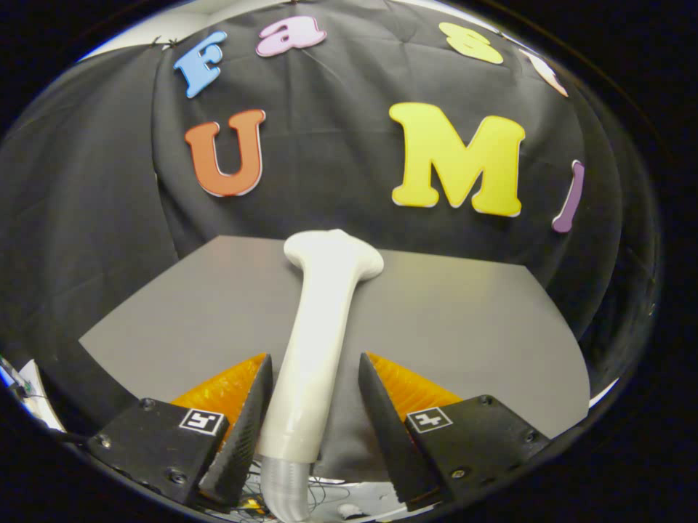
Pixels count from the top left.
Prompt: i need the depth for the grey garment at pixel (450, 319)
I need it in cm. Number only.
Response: 19.5

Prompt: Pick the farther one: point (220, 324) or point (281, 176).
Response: point (281, 176)

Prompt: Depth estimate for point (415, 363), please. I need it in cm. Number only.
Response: 15.2

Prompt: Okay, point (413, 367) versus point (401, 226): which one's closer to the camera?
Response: point (413, 367)

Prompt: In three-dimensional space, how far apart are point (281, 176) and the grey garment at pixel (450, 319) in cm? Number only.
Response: 53.8

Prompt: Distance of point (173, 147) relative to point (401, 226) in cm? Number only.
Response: 74.2

